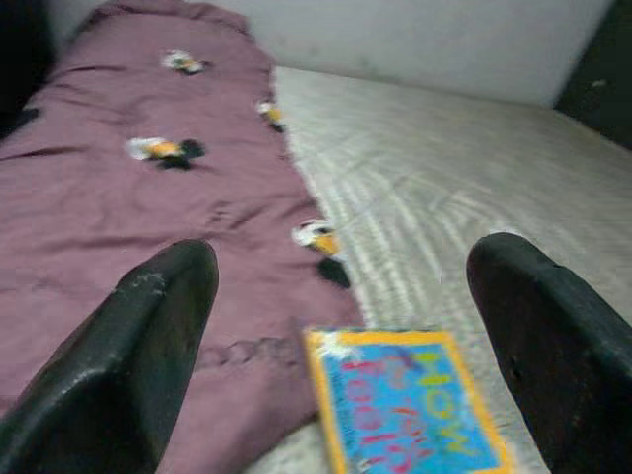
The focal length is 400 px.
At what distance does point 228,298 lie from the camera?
402 millimetres

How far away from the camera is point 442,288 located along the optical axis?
57.6 cm

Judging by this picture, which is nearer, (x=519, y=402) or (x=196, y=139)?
(x=519, y=402)

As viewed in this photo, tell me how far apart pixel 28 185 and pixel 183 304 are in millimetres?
616

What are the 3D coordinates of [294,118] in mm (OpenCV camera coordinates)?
(-55, -290, 993)

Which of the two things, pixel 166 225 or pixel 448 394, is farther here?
pixel 166 225

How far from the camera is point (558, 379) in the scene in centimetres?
6.7

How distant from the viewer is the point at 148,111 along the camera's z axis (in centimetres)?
79.7

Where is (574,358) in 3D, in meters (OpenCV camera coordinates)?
(0.041, 0.019, 0.063)

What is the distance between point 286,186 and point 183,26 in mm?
755

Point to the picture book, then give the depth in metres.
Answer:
(405,405), 0.392 metres

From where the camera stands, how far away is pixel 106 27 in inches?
40.90

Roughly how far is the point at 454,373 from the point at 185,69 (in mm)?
944

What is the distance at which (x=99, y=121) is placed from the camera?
2.394 ft

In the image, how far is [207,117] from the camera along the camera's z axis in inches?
32.69

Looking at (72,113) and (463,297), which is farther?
(72,113)

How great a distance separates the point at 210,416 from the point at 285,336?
0.338 ft

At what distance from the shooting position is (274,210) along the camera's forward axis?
0.60 m
